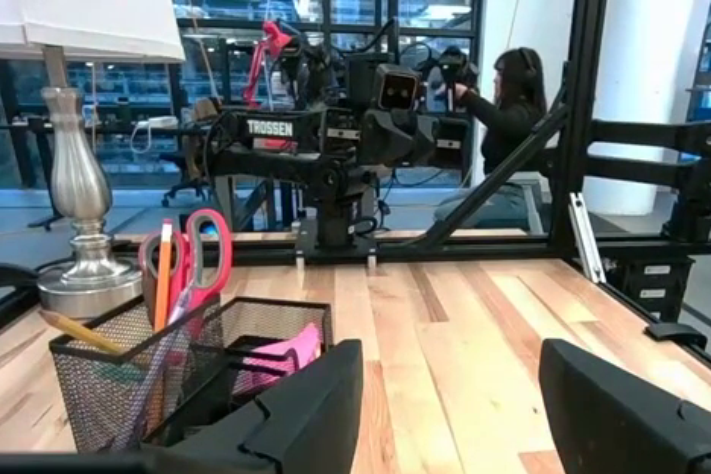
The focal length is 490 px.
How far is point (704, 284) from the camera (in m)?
3.01
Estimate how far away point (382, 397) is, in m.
0.43
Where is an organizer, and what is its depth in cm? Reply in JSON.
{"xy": [202, 351], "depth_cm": 36.3}
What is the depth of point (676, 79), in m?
3.93
